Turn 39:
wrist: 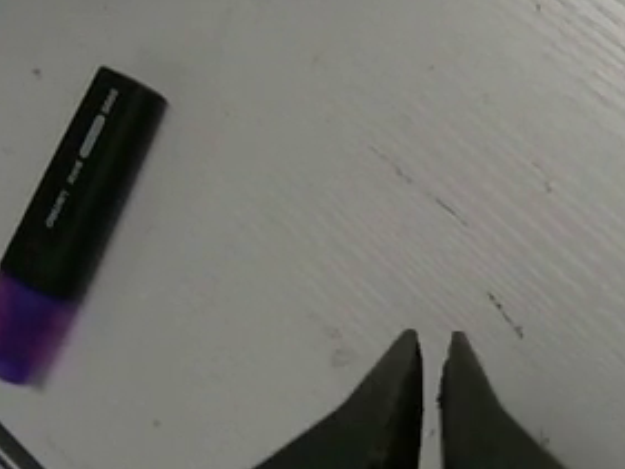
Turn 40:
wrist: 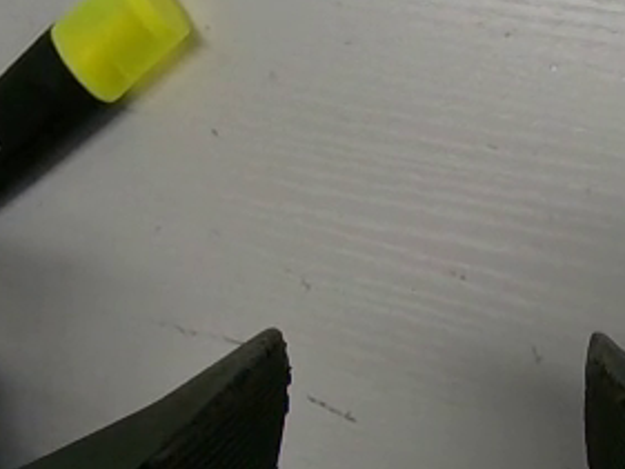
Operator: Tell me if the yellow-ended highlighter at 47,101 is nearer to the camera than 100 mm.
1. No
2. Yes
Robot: 1.
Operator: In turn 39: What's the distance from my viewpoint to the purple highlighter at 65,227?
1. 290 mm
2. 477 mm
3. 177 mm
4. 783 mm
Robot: 1.
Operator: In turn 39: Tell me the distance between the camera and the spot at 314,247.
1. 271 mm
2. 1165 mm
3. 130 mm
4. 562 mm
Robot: 1.
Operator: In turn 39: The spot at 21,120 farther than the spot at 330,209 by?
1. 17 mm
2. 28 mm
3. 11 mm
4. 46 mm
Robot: 4.
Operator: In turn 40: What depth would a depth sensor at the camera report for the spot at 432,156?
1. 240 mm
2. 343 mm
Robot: 1.
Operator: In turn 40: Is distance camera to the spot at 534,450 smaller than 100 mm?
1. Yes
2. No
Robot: 2.
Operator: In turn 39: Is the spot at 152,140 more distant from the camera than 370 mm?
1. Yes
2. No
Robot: 2.
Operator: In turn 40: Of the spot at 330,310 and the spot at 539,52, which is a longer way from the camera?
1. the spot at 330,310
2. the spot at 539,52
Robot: 1.
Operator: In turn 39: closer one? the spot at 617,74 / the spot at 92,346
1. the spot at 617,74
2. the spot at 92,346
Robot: 1.
